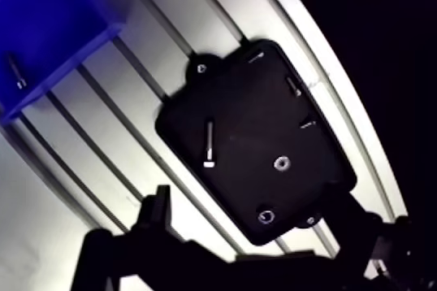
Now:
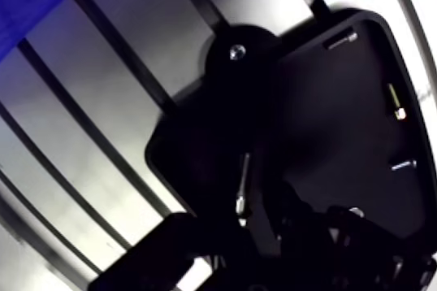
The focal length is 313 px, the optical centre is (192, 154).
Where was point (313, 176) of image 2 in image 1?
[252, 136]
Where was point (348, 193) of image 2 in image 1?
[275, 144]
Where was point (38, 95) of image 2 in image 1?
[88, 97]
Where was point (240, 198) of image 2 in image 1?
[210, 150]
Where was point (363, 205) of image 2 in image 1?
[287, 153]
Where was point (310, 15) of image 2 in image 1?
[239, 45]
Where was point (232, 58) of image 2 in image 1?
[199, 72]
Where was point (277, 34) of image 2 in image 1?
[222, 58]
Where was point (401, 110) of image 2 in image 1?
[298, 91]
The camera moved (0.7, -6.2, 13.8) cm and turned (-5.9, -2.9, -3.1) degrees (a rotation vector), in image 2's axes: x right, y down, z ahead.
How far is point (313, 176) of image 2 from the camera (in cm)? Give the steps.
In image 1: (252, 136)
Lens distortion: too large to triangulate
Estimated depth ~ 18.1 cm
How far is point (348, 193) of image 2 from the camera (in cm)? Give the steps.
In image 1: (275, 144)
Lens distortion: too large to triangulate
Estimated depth ~ 18.5 cm
